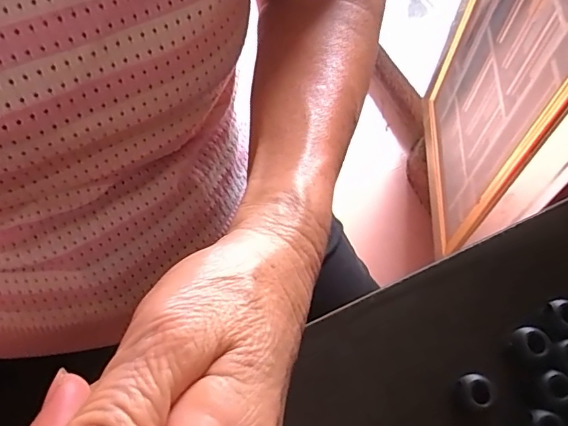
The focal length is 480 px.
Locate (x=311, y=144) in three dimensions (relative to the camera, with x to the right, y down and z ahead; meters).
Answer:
(0.012, -0.031, 0.214)

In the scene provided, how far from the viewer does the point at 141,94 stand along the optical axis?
0.235 m

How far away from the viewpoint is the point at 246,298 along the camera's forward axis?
14.3 cm

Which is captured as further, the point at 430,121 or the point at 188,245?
the point at 430,121

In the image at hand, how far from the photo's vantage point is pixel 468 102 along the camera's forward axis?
822 millimetres

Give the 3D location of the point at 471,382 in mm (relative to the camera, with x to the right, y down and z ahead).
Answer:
(74, 67, 189)

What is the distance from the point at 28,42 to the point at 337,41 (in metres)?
0.149

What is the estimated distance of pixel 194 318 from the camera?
0.430 feet

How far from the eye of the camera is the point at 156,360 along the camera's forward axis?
12.3 cm

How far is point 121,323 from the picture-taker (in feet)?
1.049

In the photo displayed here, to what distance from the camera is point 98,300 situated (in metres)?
0.305

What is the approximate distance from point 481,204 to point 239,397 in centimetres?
66.4

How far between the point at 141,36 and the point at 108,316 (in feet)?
0.605

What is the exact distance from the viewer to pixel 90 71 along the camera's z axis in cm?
21.4

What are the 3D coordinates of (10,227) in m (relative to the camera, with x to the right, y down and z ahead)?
(-0.159, 0.009, 0.278)

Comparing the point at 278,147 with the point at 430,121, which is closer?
the point at 278,147

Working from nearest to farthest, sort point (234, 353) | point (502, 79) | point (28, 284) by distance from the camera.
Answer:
point (234, 353), point (28, 284), point (502, 79)

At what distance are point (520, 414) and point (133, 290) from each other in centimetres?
23.0

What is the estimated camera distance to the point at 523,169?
58.0 centimetres

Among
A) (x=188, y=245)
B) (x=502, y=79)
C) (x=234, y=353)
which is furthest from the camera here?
(x=502, y=79)

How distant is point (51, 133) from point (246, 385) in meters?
0.160

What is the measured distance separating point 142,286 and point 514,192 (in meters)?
0.485

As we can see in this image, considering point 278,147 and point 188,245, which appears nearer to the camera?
point 278,147
